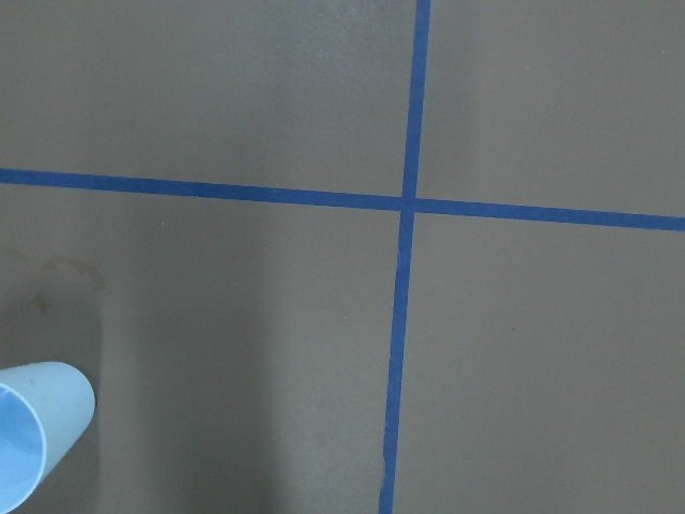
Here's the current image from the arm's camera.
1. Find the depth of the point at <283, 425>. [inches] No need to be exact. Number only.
14
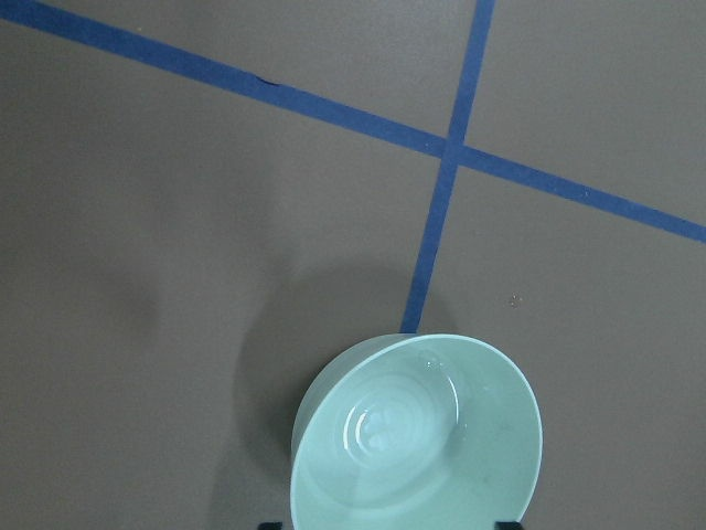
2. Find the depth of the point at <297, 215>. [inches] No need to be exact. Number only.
9
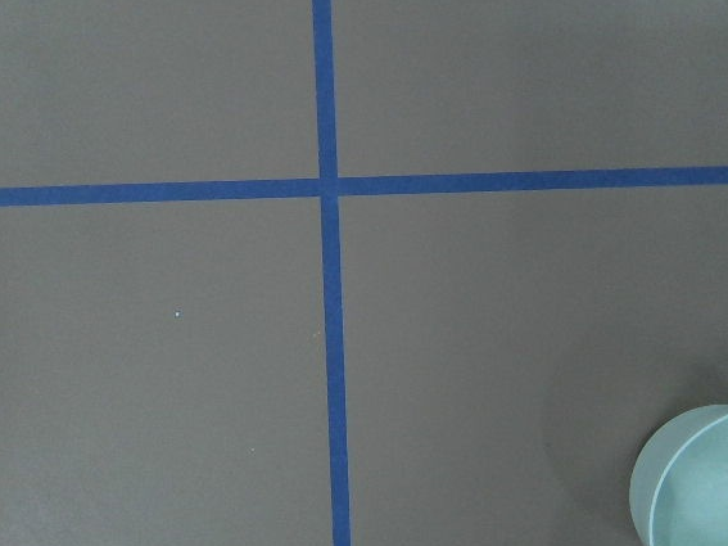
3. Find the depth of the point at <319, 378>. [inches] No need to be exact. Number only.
13
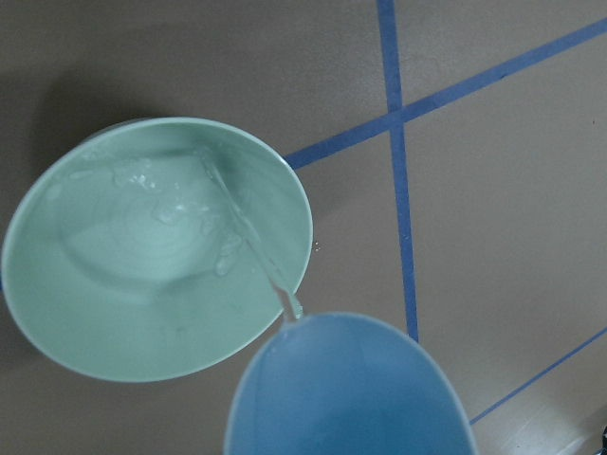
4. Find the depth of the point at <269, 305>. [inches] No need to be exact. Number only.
8
